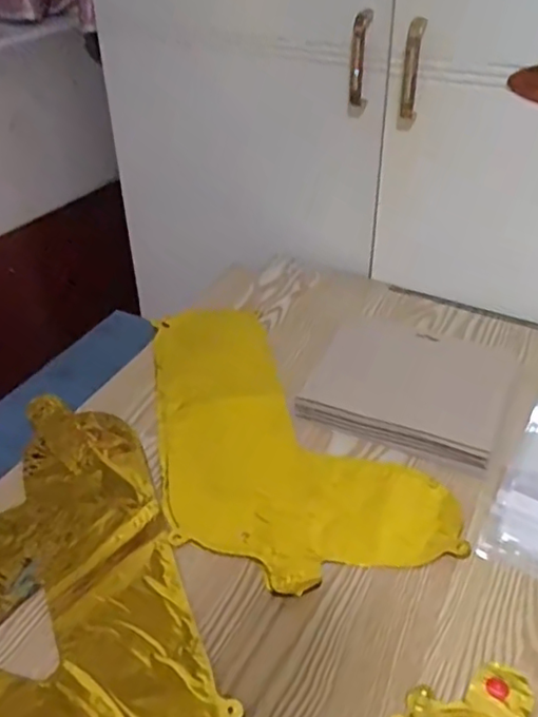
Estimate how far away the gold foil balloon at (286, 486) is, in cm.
65.6
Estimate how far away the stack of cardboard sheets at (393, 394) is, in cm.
68.0
